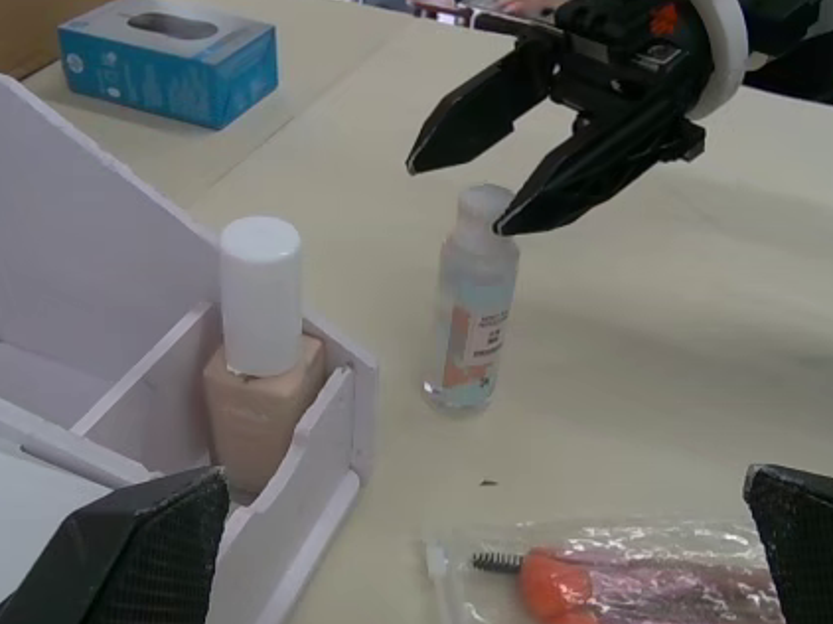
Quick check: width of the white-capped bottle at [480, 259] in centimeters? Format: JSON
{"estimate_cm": 2.9}
